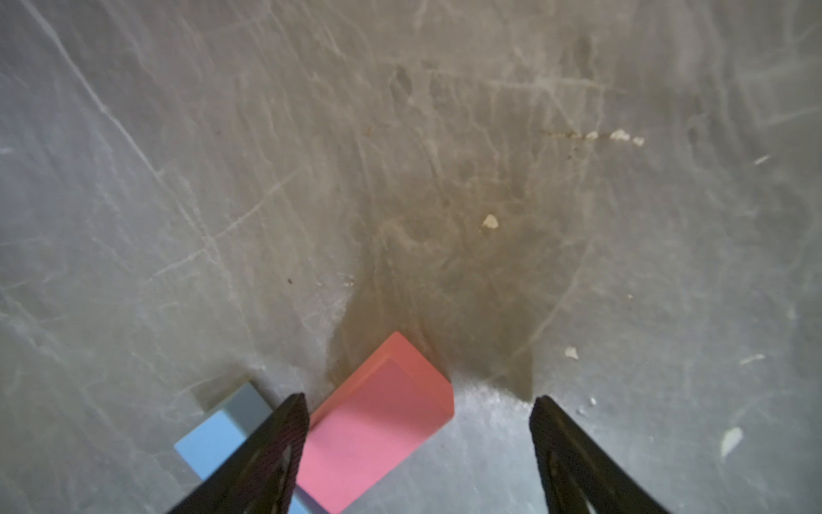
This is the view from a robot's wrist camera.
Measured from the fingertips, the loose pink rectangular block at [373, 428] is 0.014 m away.
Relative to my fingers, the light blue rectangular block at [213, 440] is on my left.
